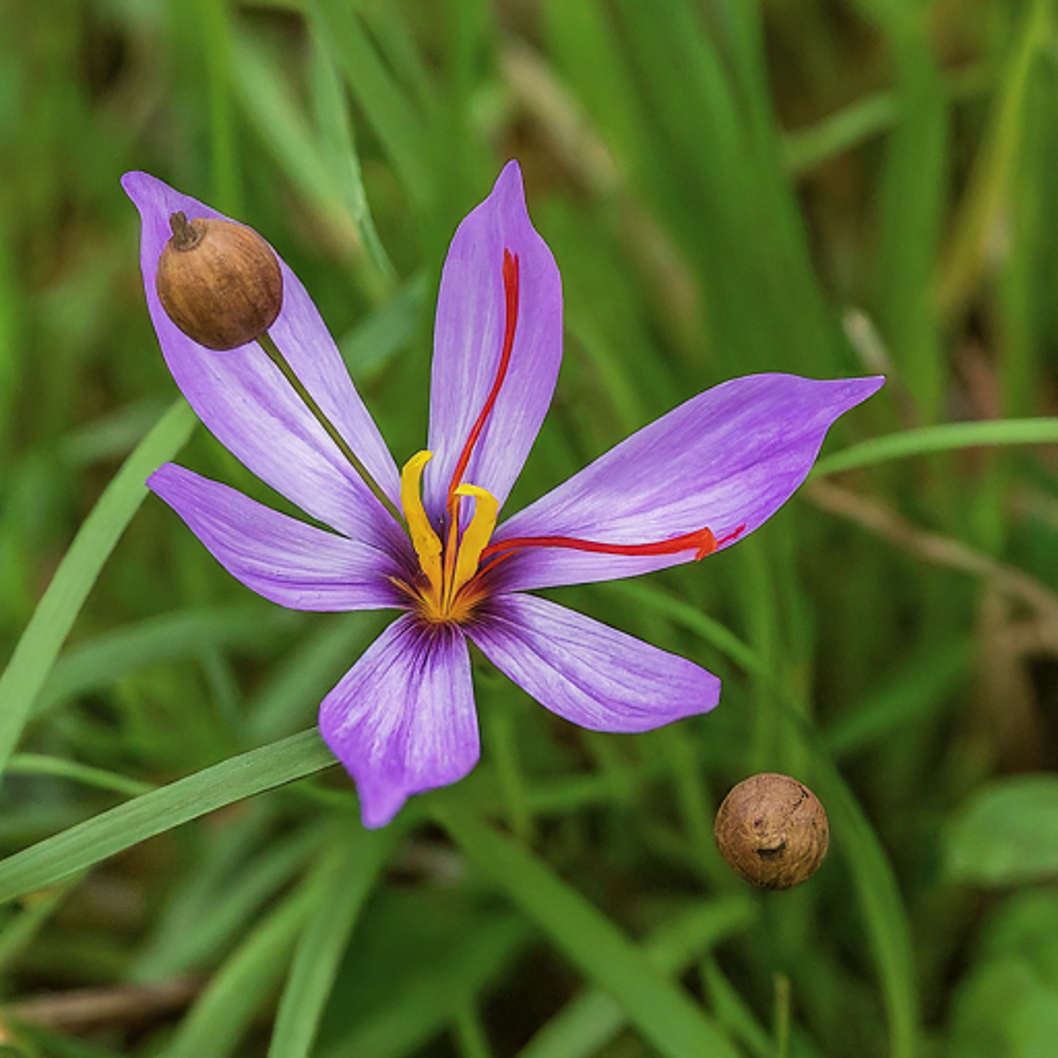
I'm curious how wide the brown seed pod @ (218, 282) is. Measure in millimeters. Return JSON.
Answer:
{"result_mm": 9}
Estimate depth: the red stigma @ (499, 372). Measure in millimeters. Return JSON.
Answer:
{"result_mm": 163}
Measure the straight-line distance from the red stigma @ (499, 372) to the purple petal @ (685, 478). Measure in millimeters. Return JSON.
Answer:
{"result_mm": 18}
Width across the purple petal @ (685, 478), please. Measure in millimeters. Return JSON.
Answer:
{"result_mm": 11}
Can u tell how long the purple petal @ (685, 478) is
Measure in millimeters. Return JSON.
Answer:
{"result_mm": 35}
